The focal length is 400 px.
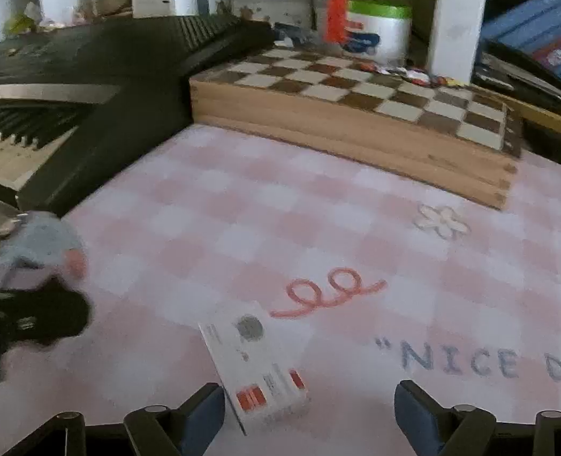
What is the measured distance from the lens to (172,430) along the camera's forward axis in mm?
90

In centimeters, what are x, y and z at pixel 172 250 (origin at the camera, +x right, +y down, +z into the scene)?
(-6.5, 1.2, 23.7)

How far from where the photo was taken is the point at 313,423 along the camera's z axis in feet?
0.499

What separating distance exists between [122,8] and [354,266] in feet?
2.462

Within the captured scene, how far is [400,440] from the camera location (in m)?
0.144

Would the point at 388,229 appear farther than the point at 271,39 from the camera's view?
No

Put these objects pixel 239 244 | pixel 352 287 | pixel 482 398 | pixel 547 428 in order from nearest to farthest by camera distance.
pixel 547 428 < pixel 482 398 < pixel 352 287 < pixel 239 244

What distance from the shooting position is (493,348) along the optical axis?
0.177m

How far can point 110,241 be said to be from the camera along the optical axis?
0.246 metres

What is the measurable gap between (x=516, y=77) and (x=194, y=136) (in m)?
0.341

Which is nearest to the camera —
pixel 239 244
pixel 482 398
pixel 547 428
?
pixel 547 428

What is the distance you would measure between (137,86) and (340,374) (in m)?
0.331

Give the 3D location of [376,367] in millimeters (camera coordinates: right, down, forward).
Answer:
(44, 64, 172)

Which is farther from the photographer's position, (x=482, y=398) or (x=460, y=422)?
(x=482, y=398)

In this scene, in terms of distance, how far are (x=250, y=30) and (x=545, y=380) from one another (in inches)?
17.80

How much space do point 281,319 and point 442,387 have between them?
85 millimetres

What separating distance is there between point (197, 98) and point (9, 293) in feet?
0.920

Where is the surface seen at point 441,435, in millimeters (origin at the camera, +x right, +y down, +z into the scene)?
(40, 51, 83)

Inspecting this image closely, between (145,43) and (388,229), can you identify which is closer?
(388,229)

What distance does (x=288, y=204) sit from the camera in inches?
10.57

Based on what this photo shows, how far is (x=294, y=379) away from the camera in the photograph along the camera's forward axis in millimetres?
153

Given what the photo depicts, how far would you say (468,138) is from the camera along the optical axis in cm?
25.7

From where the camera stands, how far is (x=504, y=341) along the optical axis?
0.180 metres
